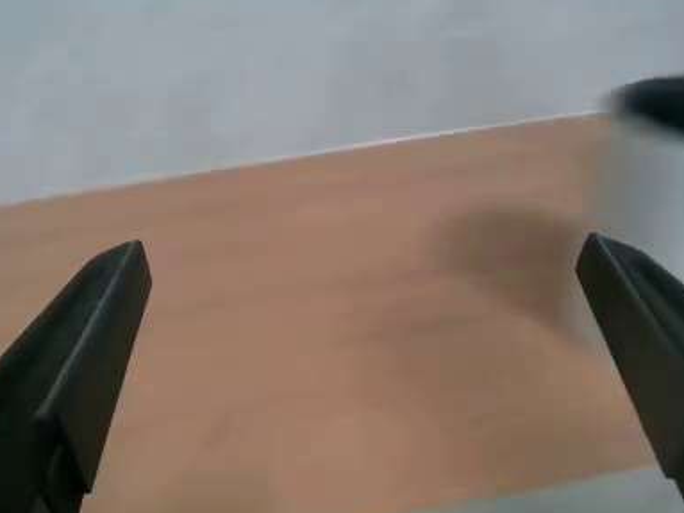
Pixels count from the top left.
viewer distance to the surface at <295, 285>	57.8 cm
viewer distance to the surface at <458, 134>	86.3 cm
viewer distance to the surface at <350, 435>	42.2 cm
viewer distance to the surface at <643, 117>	38.3 cm
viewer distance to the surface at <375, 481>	38.8 cm
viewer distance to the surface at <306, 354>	49.4 cm
